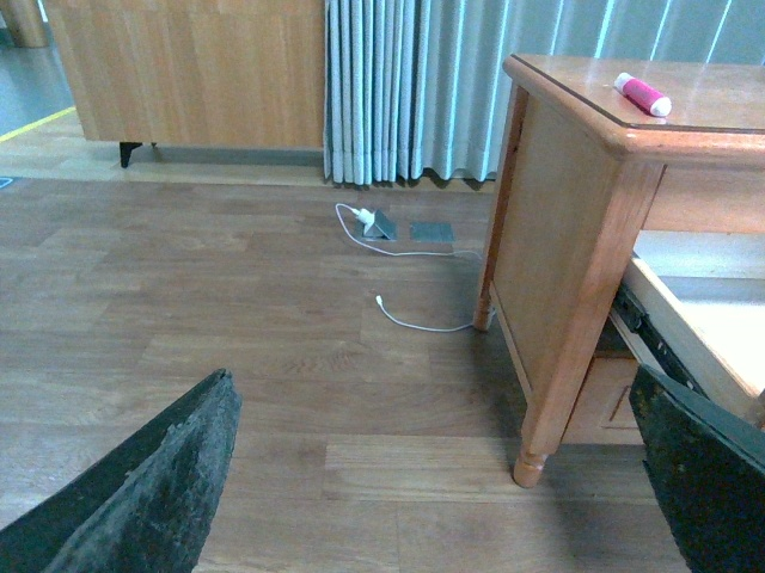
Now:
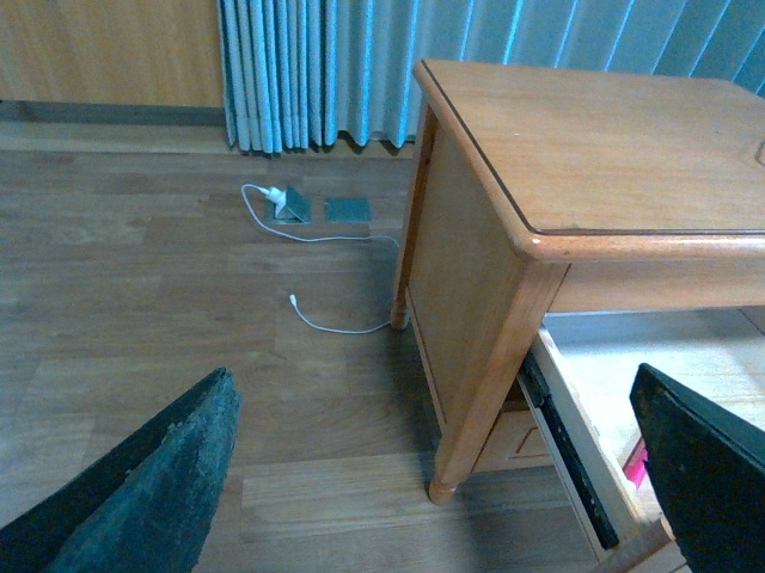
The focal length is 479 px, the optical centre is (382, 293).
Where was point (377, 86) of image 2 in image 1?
[462, 125]
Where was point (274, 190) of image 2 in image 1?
[364, 211]
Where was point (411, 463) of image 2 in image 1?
[495, 447]
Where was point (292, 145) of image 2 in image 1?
[380, 178]
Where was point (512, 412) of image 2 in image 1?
[605, 360]
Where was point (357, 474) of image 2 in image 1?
[439, 452]
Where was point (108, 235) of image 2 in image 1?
[217, 243]
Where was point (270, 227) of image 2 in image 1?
[359, 241]
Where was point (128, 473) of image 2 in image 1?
on the gripper
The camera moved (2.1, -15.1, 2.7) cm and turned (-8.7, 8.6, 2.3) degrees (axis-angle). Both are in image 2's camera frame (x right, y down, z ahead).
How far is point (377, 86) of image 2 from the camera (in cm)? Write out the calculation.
Match in image 1: (462, 125)
Lens distortion: small
Corrected for the turn = (462, 125) rotated by (8.7, -8.6, -2.3) degrees = (384, 39)
Shift in y = 39 - 86 = -47 px
Pixels from centre = 39 - 293 = -254 px
Depth = (focal length * move down - pixels from centre * move ahead) / shift = (479 * (-15.1) - (-254) * 2.7) / (-47) = (-7232.9 - (-685.8)) / (-47) = -6547.1 / (-47) = 139.3 cm
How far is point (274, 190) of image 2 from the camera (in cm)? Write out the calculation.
Match in image 1: (364, 211)
Lens distortion: small
Corrected for the turn = (364, 211) rotated by (8.7, -8.6, -2.3) degrees = (284, 134)
Shift in y = 134 - 190 = -56 px
Pixels from centre = 134 - 293 = -159 px
Depth = (focal length * move down - pixels from centre * move ahead) / shift = (479 * (-15.1) - (-159) * 2.7) / (-56) = (-7232.9 - (-429.3)) / (-56) = -6803.6 / (-56) = 121.5 cm
